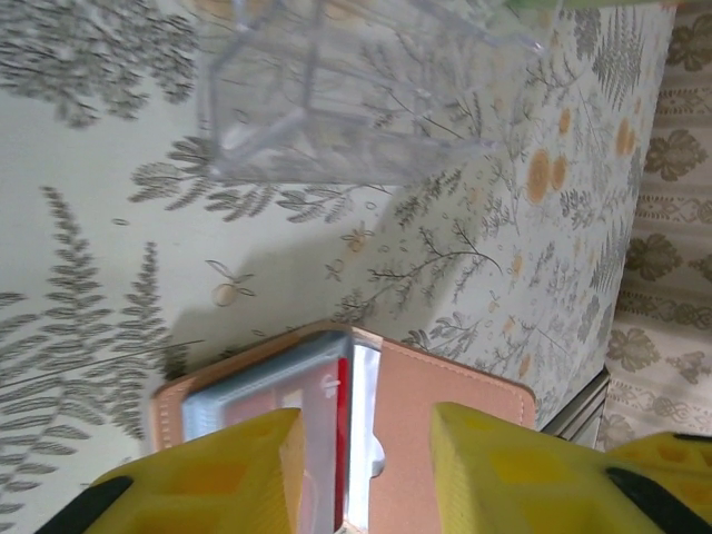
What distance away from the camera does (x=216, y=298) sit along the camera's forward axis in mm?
144

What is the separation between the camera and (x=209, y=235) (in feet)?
0.452

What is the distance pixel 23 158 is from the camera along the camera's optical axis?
100mm

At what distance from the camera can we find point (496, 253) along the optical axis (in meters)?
0.291

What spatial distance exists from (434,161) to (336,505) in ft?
0.551

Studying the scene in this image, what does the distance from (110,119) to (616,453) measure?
19.8 cm

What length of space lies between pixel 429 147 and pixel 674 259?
0.554 meters

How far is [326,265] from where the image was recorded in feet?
0.584

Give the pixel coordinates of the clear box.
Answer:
(334, 99)

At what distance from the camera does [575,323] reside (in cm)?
46.9

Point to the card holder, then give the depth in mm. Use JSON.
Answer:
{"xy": [407, 428], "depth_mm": 174}

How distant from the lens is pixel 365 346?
0.181 metres

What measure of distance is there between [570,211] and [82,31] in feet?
1.238

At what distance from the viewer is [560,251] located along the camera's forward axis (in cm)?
38.6

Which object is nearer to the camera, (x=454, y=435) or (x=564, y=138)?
(x=454, y=435)

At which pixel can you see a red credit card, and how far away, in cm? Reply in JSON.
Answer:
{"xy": [340, 441], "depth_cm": 18.4}

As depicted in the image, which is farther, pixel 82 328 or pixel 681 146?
pixel 681 146

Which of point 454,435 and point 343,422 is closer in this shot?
point 454,435

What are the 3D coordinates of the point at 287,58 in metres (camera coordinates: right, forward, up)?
(-0.024, 0.145, 0.070)

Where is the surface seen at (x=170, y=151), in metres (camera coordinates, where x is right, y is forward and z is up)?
(-0.054, 0.124, 0.033)
